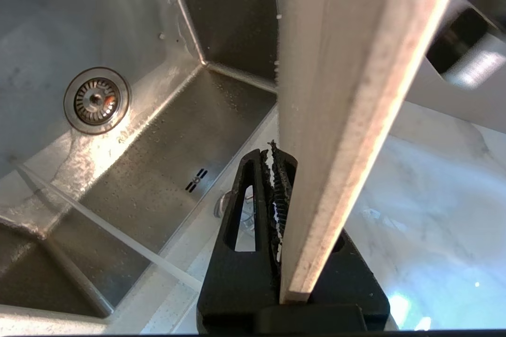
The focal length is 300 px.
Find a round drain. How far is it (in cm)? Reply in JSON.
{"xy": [97, 94], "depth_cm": 50.3}
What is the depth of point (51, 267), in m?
0.46
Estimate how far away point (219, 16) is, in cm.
53.5
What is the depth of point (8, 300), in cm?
31.1
